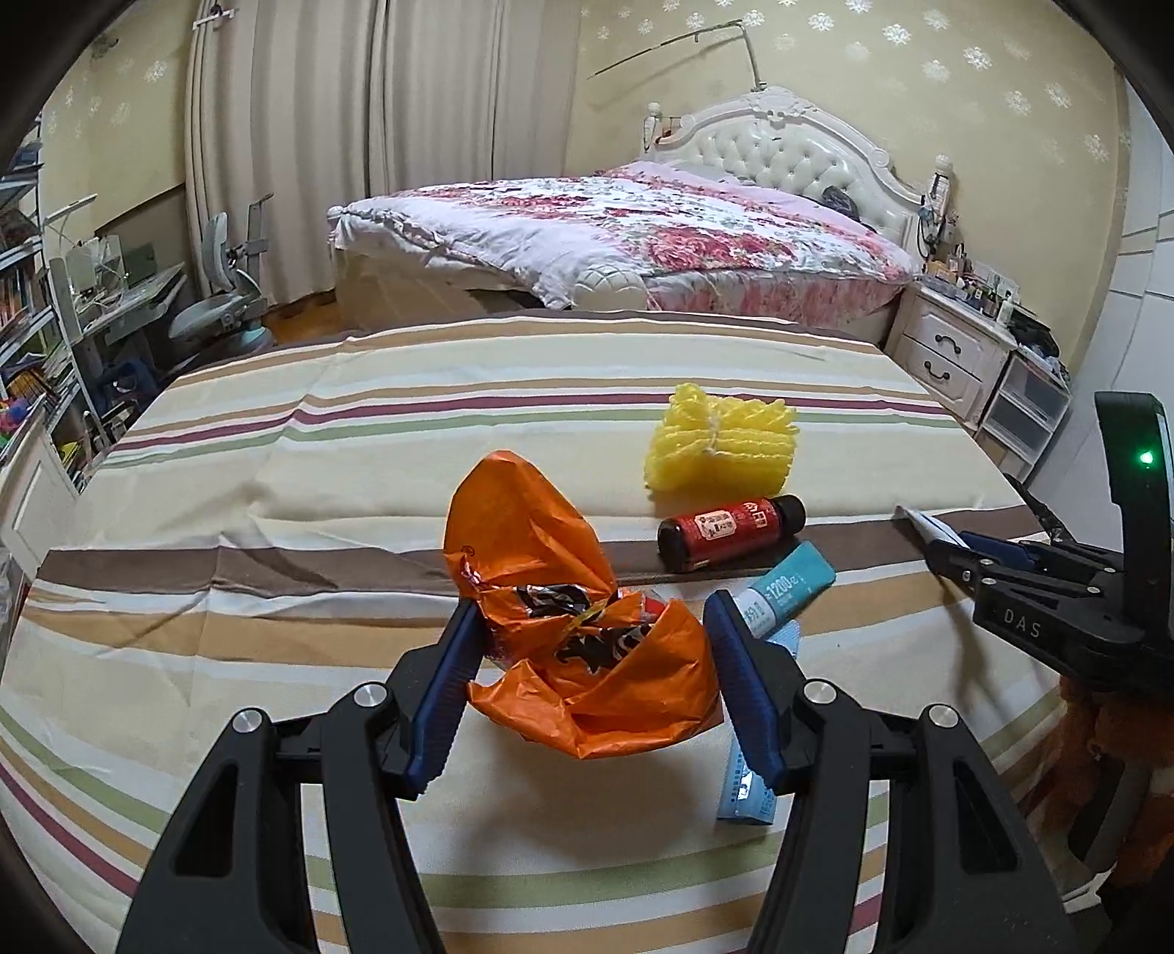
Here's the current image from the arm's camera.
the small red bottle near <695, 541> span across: 0.9 inches
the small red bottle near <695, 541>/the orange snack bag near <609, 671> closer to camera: the orange snack bag
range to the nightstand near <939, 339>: 52.3 inches
